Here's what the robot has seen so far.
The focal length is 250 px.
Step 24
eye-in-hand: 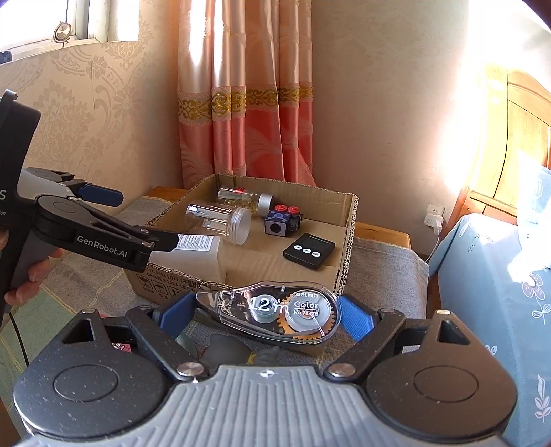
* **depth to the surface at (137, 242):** 15.1 centimeters
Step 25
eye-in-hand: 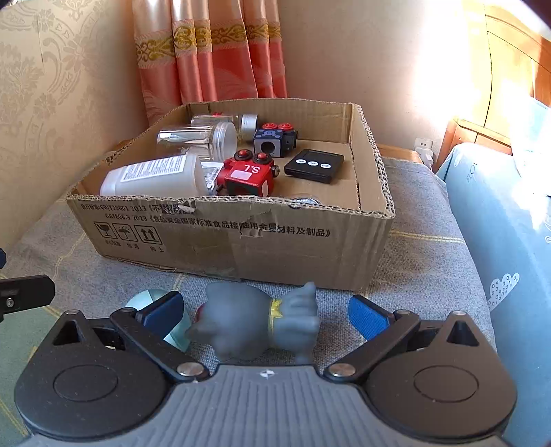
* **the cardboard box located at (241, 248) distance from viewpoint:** 16.7 centimeters
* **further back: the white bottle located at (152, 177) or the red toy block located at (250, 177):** The red toy block
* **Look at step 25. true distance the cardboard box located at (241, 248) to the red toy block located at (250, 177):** 8.2 centimeters
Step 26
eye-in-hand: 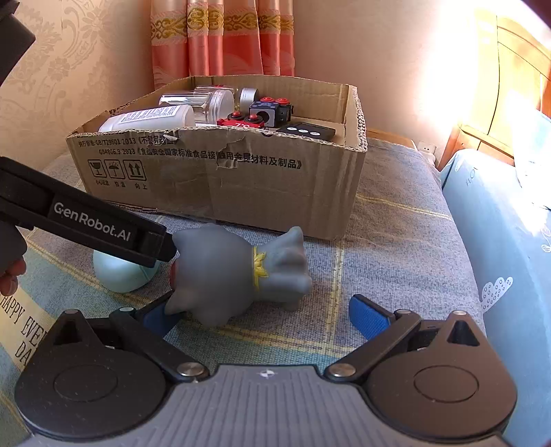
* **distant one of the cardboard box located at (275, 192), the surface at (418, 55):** The surface at (418, 55)
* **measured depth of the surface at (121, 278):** 14.2 centimeters
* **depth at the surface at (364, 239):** 19.5 centimeters
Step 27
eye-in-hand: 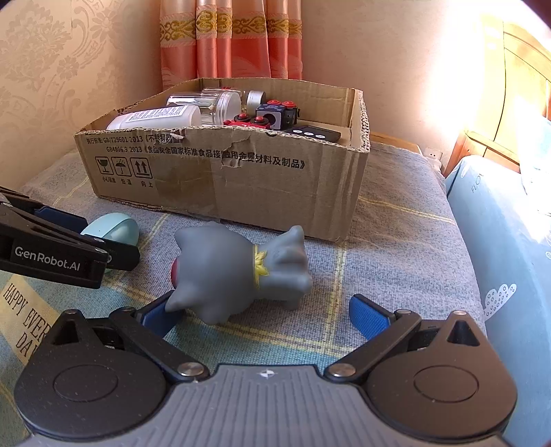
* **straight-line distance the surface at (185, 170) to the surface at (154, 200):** 5.5 centimeters
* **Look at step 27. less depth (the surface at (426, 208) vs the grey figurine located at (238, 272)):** The grey figurine located at (238, 272)
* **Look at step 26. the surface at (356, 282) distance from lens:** 16.7 centimeters
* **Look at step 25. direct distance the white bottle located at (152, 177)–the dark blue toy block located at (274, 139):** 16.6 centimeters
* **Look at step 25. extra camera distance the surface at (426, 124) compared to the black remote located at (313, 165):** 59.9 centimeters
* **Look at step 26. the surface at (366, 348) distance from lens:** 6.5 centimeters
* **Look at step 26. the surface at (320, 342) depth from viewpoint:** 13.7 centimeters
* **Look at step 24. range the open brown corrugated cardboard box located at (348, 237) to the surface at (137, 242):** 23.6 centimeters
